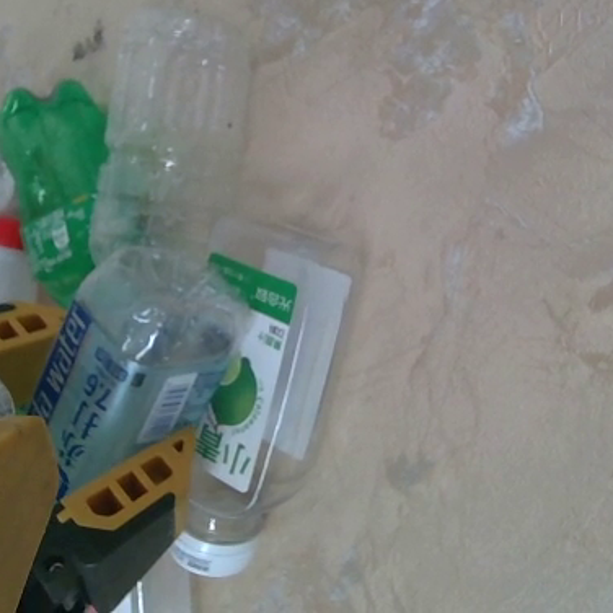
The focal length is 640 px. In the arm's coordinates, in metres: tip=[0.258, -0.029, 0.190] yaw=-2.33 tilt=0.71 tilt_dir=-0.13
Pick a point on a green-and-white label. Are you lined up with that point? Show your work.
Green-and-white label: at (232, 429)
Going straight down, the gripper lands at: (584, 340)
Error right in the picture ≈ -0.140 m
Error up in the picture ≈ -0.040 m
Picture right, in the arm's axes = (cos(yaw), sin(yaw)) = (cos(-2.33), sin(-2.33)) = (-0.688, -0.725)
Picture up, in the arm's axes = (-sin(yaw), cos(yaw)) = (0.725, -0.688)
Move = error right × picture right + error up × picture up = -0.140 × (-0.688, -0.725) + (-0.040) × (0.725, -0.688) = (0.067, 0.129) m
Target = tip + move = (0.258, -0.029) + (0.067, 0.129) = (0.325, 0.100) m
Distance to move = √(0.067² + 0.129²) = 0.145 m
Lined up (within 0.02 m)? 0.145 ≥ 0.02, so no
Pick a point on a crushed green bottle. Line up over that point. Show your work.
Crushed green bottle: at (48, 136)
Going straight down, the gripper lands at: (584, 340)
Error right in the picture ≈ -0.261 m
Error up in the picture ≈ 0.100 m
Picture right, in the arm's axes = (cos(yaw), sin(yaw)) = (cos(-2.33), sin(-2.33)) = (-0.688, -0.725)
Picture up, in the arm's axes = (-sin(yaw), cos(yaw)) = (0.725, -0.688)
Move = error right × picture right + error up × picture up = -0.261 × (-0.688, -0.725) + 0.100 × (0.725, -0.688) = (0.252, 0.120) m
Target = tip + move = (0.258, -0.029) + (0.252, 0.120) = (0.510, 0.091) m
Distance to move = √(0.252² + 0.120²) = 0.279 m
Lined up to begin with (within 0.02 m)? 0.279 ≥ 0.02, so no
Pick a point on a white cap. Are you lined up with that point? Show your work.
White cap: at (211, 560)
Going straight down, the gripper lands at: (584, 340)
Error right in the picture ≈ -0.155 m
Error up in the picture ≈ -0.100 m
Picture right, in the arm's axes = (cos(yaw), sin(yaw)) = (cos(-2.33), sin(-2.33)) = (-0.688, -0.725)
Picture up, in the arm's axes = (-sin(yaw), cos(yaw)) = (0.725, -0.688)
Move = error right × picture right + error up × picture up = -0.155 × (-0.688, -0.725) + (-0.100) × (0.725, -0.688) = (0.034, 0.181) m
Target = tip + move = (0.258, -0.029) + (0.034, 0.181) = (0.292, 0.152) m
Distance to move = √(0.034² + 0.181²) = 0.184 m
Lined up (within 0.02 m)? 0.184 ≥ 0.02, so no
